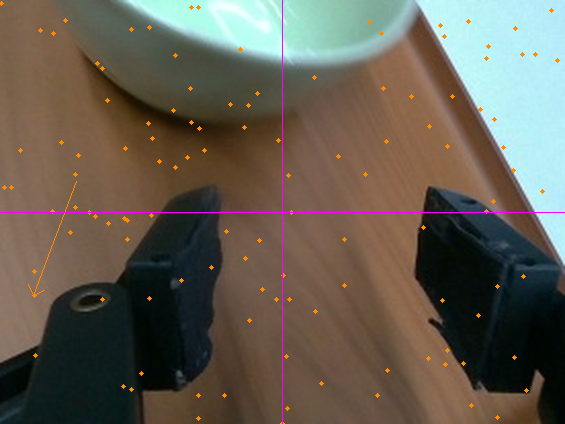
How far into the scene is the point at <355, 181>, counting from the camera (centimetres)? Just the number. 18.5
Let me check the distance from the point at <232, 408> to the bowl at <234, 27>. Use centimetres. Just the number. 14.9
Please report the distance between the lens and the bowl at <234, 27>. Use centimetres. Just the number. 19.0
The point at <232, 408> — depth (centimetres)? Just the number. 13.4
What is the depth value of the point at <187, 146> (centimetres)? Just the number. 16.0
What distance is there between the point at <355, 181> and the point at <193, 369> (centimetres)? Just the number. 12.3
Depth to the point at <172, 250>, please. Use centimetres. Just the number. 7.4
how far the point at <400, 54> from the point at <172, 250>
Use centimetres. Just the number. 19.5
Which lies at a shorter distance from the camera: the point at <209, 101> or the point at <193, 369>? point at <193, 369>
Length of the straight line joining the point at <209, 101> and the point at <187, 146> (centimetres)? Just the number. 2.7
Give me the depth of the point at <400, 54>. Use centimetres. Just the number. 23.0
